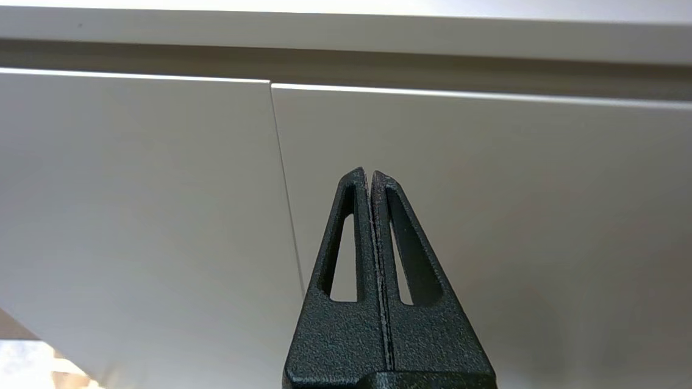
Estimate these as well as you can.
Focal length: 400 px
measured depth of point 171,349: 642 mm
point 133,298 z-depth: 528 mm
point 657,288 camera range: 381 mm
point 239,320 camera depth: 536 mm
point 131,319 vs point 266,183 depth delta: 232 mm
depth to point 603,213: 322 mm
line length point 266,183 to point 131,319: 392 mm
